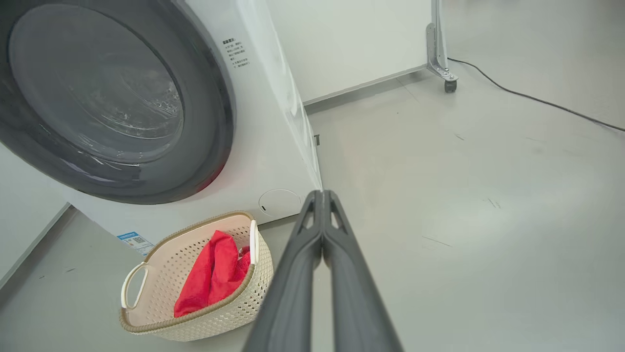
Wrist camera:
Q: Camera distance of the surface at (134, 131)? Answer in a sentence.
A: The estimated depth of the surface at (134, 131) from the camera is 0.492 m.
Q: How far is the surface at (51, 204) from me, looking through this camera? Answer in a sentence.
A: Relative to the camera, the surface at (51, 204) sits at a depth of 0.997 m.
Q: Tell me which of the surface at (268, 183) and the surface at (333, 119) sits nearer to the lens. Answer in a sentence.
A: Measured from the camera, the closer of the surface at (268, 183) and the surface at (333, 119) is the surface at (268, 183).
Q: For the surface at (417, 310) and the surface at (239, 20), which is farther from the camera? Answer in a sentence.
A: Of the two, the surface at (417, 310) and the surface at (239, 20), the farther is the surface at (417, 310).
Q: Please tell me the depth of the surface at (451, 34) as seen from the camera. Answer in a sentence.
A: The camera's distance to the surface at (451, 34) comes out to 1.356 m.
